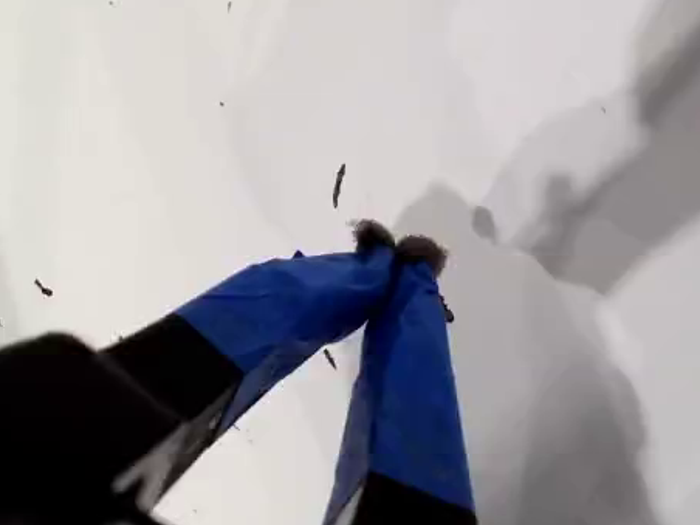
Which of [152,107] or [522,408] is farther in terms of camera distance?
[152,107]

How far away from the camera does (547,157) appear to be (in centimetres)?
16.5

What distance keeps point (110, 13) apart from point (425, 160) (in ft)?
0.402

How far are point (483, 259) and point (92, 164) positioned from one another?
144mm

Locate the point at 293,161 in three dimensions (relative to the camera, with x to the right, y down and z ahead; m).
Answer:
(-0.015, -0.027, 0.207)

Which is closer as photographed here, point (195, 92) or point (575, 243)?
point (575, 243)

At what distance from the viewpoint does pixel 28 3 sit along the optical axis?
0.269m

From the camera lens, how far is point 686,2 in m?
0.148

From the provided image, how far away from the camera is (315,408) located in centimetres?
20.8

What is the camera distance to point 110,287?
0.837 ft

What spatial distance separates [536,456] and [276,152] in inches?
4.13

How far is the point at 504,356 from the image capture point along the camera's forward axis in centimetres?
17.4

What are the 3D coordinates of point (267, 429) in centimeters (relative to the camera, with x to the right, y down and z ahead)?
(-2.4, 4.9, 21.9)

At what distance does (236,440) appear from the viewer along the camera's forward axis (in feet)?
0.742

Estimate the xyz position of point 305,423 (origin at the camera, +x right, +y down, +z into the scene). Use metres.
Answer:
(-0.012, 0.045, 0.210)

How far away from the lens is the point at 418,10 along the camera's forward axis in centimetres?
18.2

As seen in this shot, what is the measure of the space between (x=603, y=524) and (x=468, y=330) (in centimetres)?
5.2

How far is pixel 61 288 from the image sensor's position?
0.888ft

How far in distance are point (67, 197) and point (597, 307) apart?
184 millimetres

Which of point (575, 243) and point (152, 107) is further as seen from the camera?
point (152, 107)

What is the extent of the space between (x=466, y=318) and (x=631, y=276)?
40mm
